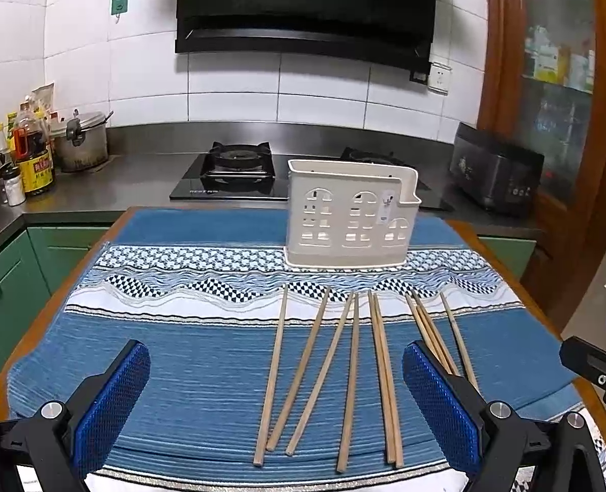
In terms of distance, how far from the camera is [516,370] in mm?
299

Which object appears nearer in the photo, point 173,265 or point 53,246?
point 173,265

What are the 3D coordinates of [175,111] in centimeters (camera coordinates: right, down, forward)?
(-46.1, -50.2, 101.5)

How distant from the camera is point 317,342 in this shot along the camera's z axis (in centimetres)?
33.2

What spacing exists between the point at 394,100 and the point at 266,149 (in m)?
0.552

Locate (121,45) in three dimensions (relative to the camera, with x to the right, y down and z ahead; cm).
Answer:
(-64.6, -75.5, 84.0)

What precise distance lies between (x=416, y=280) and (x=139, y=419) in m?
0.400

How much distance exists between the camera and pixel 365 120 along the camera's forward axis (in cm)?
111.5

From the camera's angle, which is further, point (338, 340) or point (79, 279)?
point (79, 279)

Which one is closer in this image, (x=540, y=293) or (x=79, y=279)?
(x=79, y=279)

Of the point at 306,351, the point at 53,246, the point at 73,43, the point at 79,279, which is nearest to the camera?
the point at 306,351

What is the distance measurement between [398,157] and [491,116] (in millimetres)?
471

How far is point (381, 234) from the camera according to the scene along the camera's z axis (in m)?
0.445

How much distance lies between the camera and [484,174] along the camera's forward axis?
2.670 ft

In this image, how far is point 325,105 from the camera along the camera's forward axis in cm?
107.5

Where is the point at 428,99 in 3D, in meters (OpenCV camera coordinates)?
(0.510, -0.583, 1.085)

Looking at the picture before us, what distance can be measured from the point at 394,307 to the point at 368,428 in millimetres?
182

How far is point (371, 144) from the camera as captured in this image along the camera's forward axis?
1.140 meters

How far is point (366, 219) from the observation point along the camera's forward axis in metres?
0.427

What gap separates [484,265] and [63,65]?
1504 millimetres

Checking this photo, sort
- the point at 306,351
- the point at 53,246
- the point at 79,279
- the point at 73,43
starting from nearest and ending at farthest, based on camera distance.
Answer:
the point at 306,351 < the point at 79,279 < the point at 53,246 < the point at 73,43

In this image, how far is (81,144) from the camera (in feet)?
2.554

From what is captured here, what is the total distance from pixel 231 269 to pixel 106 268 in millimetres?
194
